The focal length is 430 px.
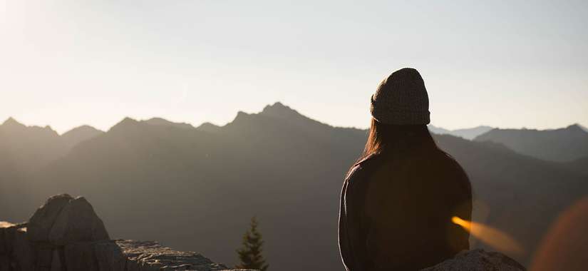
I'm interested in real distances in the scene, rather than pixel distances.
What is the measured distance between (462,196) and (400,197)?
0.37 metres

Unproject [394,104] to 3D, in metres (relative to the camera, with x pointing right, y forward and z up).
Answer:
(0.53, 2.28, 0.16)

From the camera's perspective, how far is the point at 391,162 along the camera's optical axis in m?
2.11

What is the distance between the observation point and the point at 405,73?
2.33 meters

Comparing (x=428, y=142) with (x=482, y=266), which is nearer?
(x=482, y=266)

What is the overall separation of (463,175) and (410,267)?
55cm

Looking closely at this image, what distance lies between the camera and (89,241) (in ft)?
23.9

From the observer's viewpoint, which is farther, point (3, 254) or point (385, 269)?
point (3, 254)

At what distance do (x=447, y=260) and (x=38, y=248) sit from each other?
7.77 m

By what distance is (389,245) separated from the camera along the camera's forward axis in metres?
2.08

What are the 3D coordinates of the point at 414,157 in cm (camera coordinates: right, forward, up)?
(60, 214, -11)

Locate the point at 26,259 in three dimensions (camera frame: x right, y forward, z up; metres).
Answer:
(-4.89, 7.84, -2.27)

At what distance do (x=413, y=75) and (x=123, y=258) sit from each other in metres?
5.13

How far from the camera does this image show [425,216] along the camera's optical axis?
209 cm

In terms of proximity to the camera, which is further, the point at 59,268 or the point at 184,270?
the point at 59,268

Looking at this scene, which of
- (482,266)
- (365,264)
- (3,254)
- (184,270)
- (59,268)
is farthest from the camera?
(3,254)

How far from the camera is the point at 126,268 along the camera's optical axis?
5820mm

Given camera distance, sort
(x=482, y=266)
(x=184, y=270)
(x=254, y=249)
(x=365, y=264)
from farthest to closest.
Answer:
1. (x=254, y=249)
2. (x=184, y=270)
3. (x=365, y=264)
4. (x=482, y=266)

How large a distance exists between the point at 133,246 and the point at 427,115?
559cm

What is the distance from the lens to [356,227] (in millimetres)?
2129

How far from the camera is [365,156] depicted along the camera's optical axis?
91.0 inches

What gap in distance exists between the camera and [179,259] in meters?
5.54

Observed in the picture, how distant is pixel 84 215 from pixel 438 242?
270 inches
